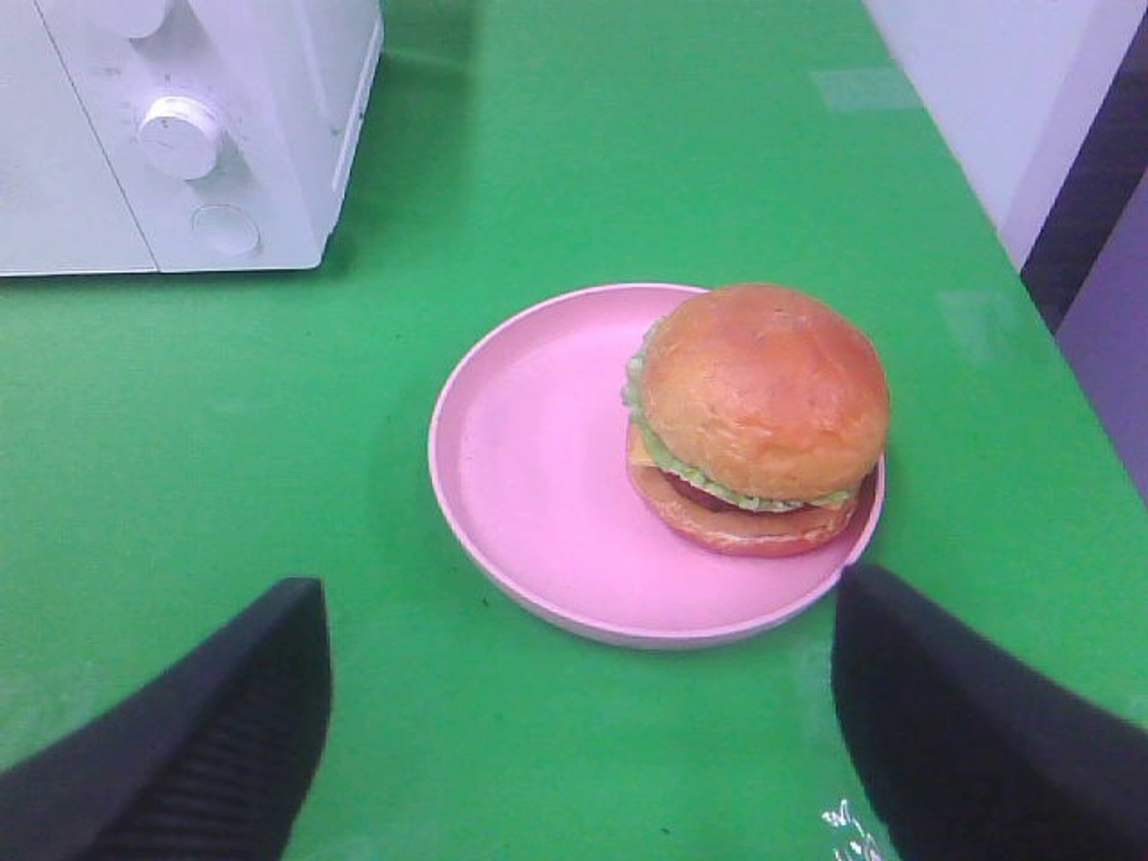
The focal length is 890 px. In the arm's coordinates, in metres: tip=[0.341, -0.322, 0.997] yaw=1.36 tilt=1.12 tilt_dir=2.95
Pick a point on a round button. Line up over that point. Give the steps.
Round button: pixel (182, 133)
Where the gripper would land: below the picture
Offset right in the picture ~ -0.183 m
Offset up in the picture ~ 0.326 m
Picture right, in the arm's axes = (cos(yaw), sin(yaw)) = (cos(1.36), sin(1.36)) = (0.209, 0.978)
Picture up, in the arm's axes = (-sin(yaw), cos(yaw)) = (-0.978, 0.209)
Move = offset right * picture right + offset up * picture up = -0.183 * (0.209, 0.978) + 0.326 * (-0.978, 0.209) = (-0.357, -0.111) m
Goal = tip + move = (0.341, -0.322) + (-0.357, -0.111) = (-0.016, -0.433) m
Length of the move = sqrt((-0.357)**2 + (-0.111)**2) = 0.374 m
Already lined up (within 0.02 m)? 0.374 >= 0.02, so no
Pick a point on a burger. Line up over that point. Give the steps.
Burger: pixel (756, 395)
Where the gripper would land: below the picture
Offset right in the picture ~ 0.068 m
Offset up in the picture ~ 0.167 m
Picture right, in the arm's axes = (cos(yaw), sin(yaw)) = (cos(1.36), sin(1.36)) = (0.209, 0.978)
Picture up, in the arm's axes = (-sin(yaw), cos(yaw)) = (-0.978, 0.209)
Move = offset right * picture right + offset up * picture up = 0.068 * (0.209, 0.978) + 0.167 * (-0.978, 0.209) = (-0.149, 0.101) m
Goal = tip + move = (0.341, -0.322) + (-0.149, 0.101) = (0.192, -0.221) m
Length of the move = sqrt((-0.149)**2 + 0.101**2) = 0.180 m
Already lined up (within 0.02 m)? 0.180 >= 0.02, so no
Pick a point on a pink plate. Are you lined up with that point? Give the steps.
Pink plate: pixel (540, 503)
Where the gripper would land: below the picture
Offset right in the picture ~ -0.015 m
Offset up in the picture ~ 0.191 m
Picture right, in the arm's axes = (cos(yaw), sin(yaw)) = (cos(1.36), sin(1.36)) = (0.209, 0.978)
Picture up, in the arm's axes = (-sin(yaw), cos(yaw)) = (-0.978, 0.209)
Move = offset right * picture right + offset up * picture up = -0.015 * (0.209, 0.978) + 0.191 * (-0.978, 0.209) = (-0.190, 0.025) m
Goal = tip + move = (0.341, -0.322) + (-0.190, 0.025) = (0.151, -0.297) m
Length of the move = sqrt((-0.190)**2 + 0.025**2) = 0.192 m
Lined up (within 0.02 m)? 0.192 >= 0.02, so no
